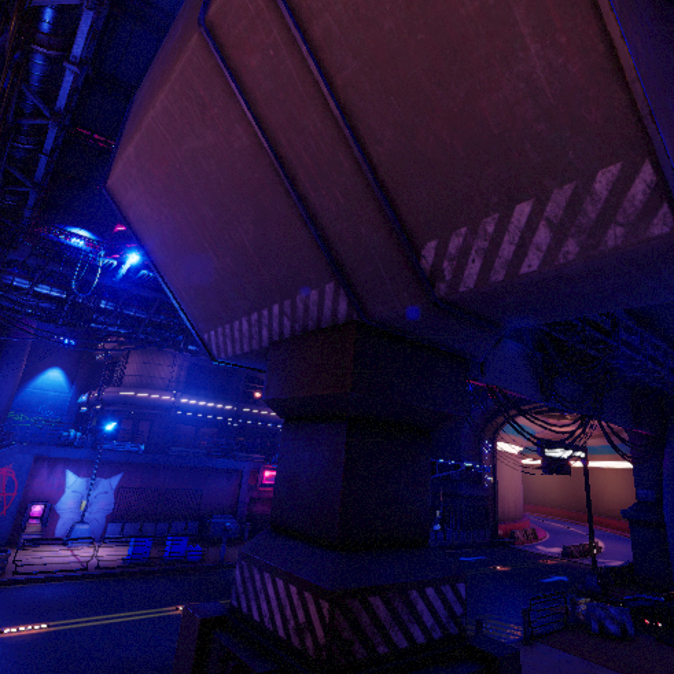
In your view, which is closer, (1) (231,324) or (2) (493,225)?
(2) (493,225)

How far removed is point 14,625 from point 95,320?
1241 cm

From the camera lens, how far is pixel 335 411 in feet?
24.2

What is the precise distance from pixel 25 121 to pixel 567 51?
14952 millimetres

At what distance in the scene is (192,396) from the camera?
114 ft

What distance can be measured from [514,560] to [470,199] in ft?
110

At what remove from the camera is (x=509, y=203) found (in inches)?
179

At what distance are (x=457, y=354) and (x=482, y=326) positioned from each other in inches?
73.9

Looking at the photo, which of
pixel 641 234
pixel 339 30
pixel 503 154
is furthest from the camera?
pixel 339 30

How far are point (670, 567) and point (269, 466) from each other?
24.7m

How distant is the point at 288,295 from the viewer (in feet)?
26.0

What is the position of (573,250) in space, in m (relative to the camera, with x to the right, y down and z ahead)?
(2.44, -0.90, 4.39)

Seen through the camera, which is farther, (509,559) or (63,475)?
(509,559)

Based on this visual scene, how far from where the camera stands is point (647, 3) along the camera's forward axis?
418 cm

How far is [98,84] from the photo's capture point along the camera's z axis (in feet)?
57.6

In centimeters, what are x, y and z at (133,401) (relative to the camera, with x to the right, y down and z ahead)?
(-1474, 453, 3304)

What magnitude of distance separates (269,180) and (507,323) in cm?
421

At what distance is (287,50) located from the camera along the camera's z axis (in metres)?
5.23

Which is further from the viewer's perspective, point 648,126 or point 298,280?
point 298,280

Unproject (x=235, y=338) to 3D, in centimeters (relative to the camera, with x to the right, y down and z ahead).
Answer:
(-228, -1, 1006)

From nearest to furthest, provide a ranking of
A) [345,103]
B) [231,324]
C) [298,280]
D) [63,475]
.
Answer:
[345,103] < [298,280] < [231,324] < [63,475]

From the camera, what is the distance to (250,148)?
21.5ft

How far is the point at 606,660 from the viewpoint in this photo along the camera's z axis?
14.8 meters
